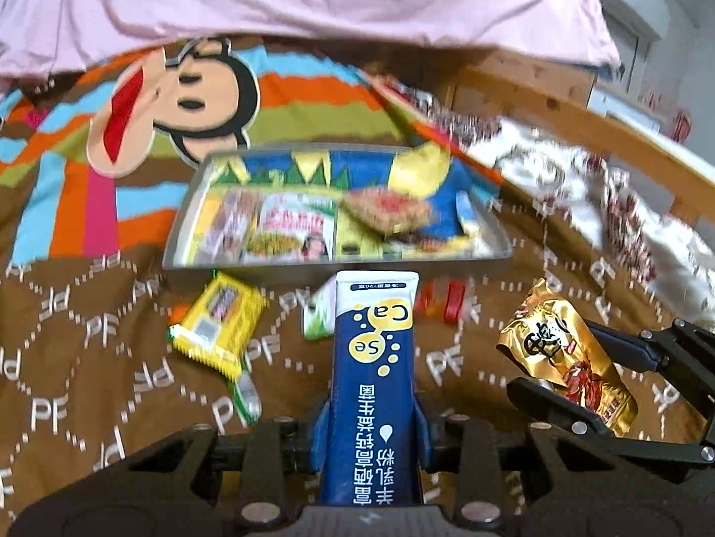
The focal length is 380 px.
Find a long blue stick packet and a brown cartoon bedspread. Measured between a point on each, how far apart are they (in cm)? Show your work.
Long blue stick packet: at (372, 466), depth ≈ 11.4 cm
Brown cartoon bedspread: at (74, 186), depth ≈ 33.6 cm
Offset in the image plane ≈ 42.2 cm
Depth offset = 33.6 - 11.4 = 22.2 cm
Straight-line distance = √(offset in the image plane² + depth offset²) = √(42.2² + 22.2²) = 47.7 cm
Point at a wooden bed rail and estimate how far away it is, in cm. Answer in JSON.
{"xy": [501, 97], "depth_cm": 64.7}
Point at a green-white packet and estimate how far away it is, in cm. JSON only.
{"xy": [318, 316], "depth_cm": 30.6}
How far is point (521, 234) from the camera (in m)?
0.422
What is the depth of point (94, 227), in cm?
31.8
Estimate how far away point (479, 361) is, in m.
0.290
